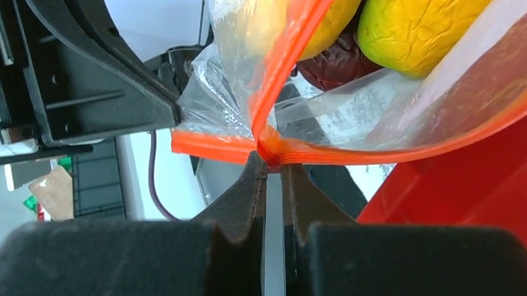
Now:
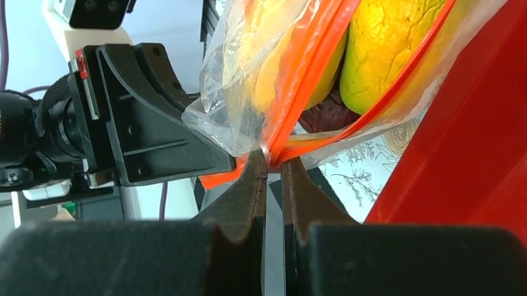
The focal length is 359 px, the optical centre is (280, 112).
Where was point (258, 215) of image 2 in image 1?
on the gripper
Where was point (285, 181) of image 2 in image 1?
on the gripper
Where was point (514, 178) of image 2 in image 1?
out of view
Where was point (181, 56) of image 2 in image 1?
[177, 9]
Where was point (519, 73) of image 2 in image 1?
out of view
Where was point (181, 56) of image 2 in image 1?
[177, 10]
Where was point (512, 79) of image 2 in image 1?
out of view
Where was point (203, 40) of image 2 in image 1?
out of view
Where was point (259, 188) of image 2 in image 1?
on the gripper
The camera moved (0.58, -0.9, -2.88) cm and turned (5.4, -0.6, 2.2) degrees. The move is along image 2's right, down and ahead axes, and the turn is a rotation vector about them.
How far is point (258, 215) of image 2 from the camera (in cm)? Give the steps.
In image 1: it moves with the camera, so can't triangulate
Depth by eye ≈ 8.3 cm
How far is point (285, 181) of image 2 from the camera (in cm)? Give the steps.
In image 1: it moves with the camera, so can't triangulate
Depth by eye ≈ 10.8 cm
